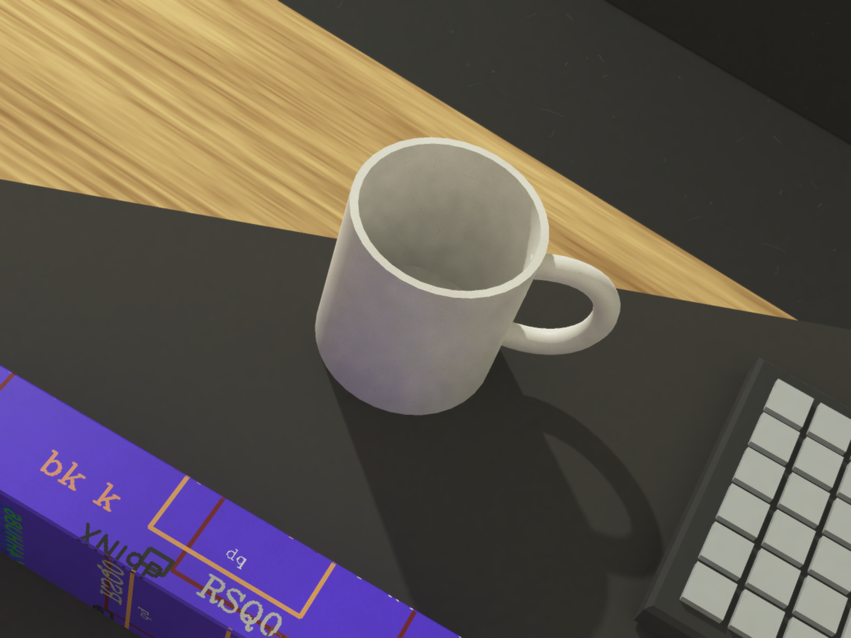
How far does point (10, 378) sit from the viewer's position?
421 mm

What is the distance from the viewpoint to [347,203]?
45.8 centimetres

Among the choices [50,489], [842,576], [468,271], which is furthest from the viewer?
[468,271]

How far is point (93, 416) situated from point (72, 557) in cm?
7.4

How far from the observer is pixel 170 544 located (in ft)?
1.317

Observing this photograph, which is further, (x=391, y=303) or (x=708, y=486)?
(x=708, y=486)

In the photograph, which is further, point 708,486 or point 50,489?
point 708,486

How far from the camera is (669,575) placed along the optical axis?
1.541ft

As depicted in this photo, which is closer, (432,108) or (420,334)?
(420,334)

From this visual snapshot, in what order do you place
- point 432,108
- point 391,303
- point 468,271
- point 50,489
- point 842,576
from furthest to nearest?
point 432,108, point 468,271, point 842,576, point 391,303, point 50,489

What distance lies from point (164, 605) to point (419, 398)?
0.132m

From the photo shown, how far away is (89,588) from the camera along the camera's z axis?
1.378 feet

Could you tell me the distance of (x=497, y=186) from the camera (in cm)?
48.6

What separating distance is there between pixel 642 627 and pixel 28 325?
248 mm

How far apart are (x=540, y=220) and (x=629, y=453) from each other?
106 mm

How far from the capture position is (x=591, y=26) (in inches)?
69.68

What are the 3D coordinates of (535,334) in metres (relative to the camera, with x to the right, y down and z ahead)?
(0.042, 0.006, 0.505)

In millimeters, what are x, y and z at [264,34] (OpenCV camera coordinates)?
(-73, -129, 600)

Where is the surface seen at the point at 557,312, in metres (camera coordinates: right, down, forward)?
(0.054, -0.002, 0.544)

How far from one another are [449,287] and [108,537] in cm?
18.9

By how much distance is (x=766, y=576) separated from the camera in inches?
18.68

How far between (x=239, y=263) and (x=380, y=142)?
0.095 m

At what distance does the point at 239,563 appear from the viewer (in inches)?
15.86
